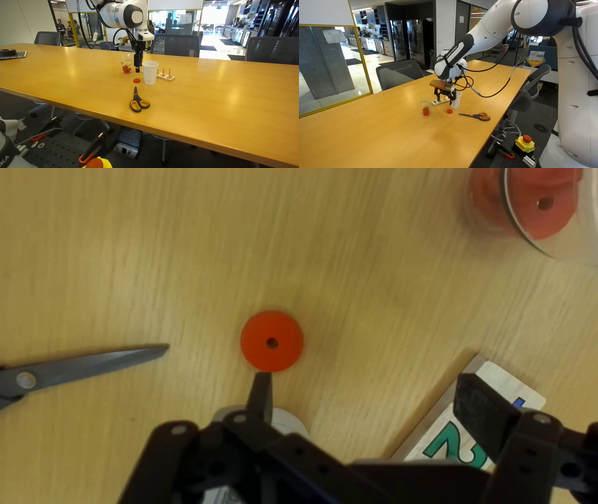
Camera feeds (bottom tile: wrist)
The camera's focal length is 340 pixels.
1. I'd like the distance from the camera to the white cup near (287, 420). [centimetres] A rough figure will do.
The depth is 22 centimetres.
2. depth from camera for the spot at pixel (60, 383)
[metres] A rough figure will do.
About 0.21 metres from the camera.
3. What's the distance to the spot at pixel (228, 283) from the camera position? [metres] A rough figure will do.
It's about 0.20 metres away.
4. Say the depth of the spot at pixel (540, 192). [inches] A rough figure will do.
Close to 5 inches.
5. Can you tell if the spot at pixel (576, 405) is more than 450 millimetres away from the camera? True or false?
False.
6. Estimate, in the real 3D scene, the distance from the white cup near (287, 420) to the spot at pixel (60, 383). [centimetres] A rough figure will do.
I get 14 centimetres.
